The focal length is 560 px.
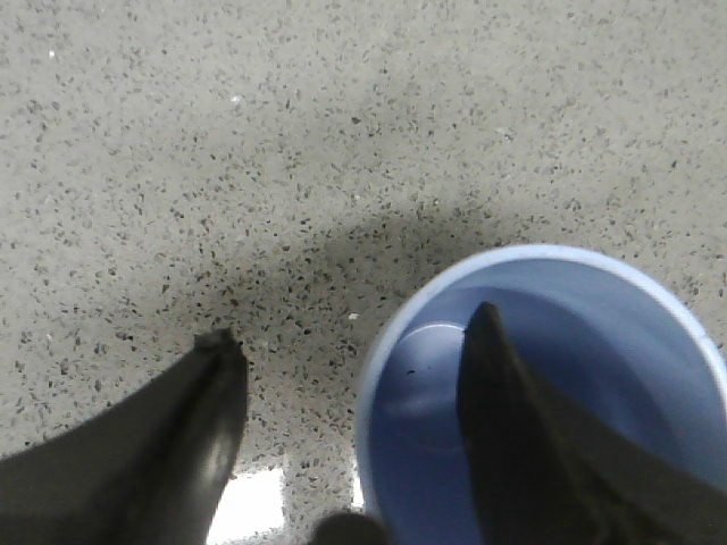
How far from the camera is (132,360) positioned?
209mm

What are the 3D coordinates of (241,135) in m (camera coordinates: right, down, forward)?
(-0.050, -0.045, 0.226)

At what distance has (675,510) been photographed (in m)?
0.062

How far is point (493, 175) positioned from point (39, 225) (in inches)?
7.08

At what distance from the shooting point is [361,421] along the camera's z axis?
11.6 cm

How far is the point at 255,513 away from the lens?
0.203 m

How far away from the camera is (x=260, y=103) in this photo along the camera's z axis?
22.9 cm

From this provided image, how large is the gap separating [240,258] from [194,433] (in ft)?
0.449

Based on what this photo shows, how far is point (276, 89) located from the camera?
0.756 ft

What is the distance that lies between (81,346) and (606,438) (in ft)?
0.628

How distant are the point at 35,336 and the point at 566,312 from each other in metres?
0.186

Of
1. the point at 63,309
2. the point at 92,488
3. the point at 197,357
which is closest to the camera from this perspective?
the point at 92,488

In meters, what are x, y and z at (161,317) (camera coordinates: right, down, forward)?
(-0.077, 0.027, 0.213)

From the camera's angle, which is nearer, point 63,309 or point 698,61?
point 63,309

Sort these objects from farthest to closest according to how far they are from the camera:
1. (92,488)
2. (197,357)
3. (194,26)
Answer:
(194,26)
(197,357)
(92,488)

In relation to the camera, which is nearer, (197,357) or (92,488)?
(92,488)

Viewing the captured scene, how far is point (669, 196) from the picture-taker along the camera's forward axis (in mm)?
233

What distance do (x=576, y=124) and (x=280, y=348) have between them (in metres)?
0.153

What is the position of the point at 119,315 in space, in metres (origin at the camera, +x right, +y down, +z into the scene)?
(-0.092, 0.026, 0.212)

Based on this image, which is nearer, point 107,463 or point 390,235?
point 107,463

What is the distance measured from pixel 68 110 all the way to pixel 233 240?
8.4cm

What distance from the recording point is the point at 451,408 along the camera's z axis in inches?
8.39

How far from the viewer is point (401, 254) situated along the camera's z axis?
22.2 centimetres
